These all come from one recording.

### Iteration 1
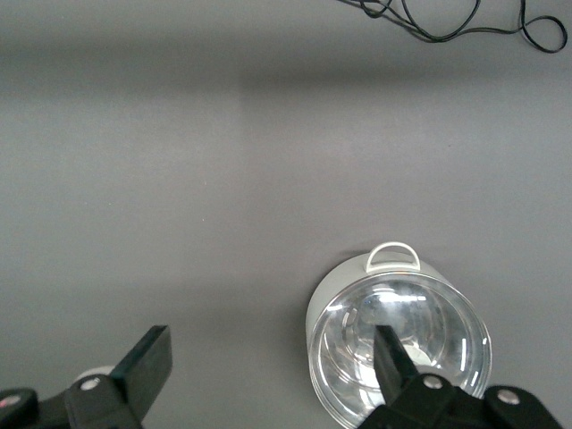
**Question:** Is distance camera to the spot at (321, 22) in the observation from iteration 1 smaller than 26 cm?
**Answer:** No.


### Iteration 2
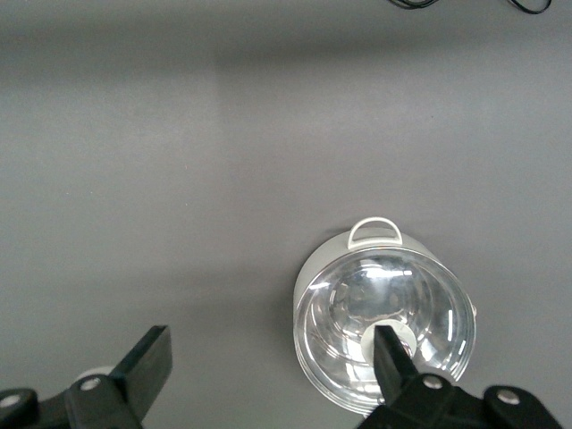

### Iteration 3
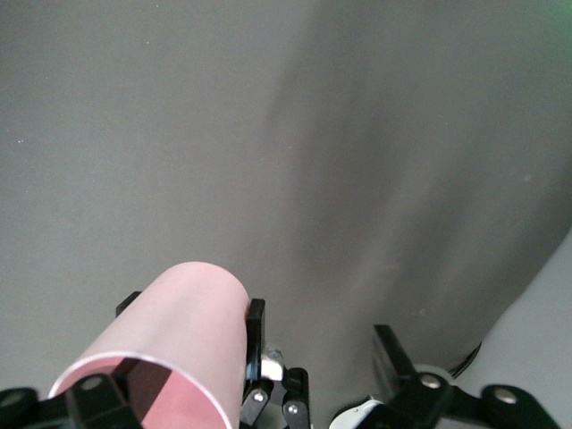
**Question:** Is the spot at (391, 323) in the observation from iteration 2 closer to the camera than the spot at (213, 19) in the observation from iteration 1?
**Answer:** Yes.

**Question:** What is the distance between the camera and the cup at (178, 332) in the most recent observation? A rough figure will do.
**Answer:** 13 cm.

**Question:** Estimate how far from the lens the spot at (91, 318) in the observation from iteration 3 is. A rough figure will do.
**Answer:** 58 cm.

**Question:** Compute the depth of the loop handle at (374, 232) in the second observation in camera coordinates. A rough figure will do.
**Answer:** 49 cm.

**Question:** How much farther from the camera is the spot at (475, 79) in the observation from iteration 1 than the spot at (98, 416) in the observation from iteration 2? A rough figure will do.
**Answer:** 46 cm.

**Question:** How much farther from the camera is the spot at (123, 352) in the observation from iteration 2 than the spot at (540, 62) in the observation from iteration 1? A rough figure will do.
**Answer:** 9 cm.

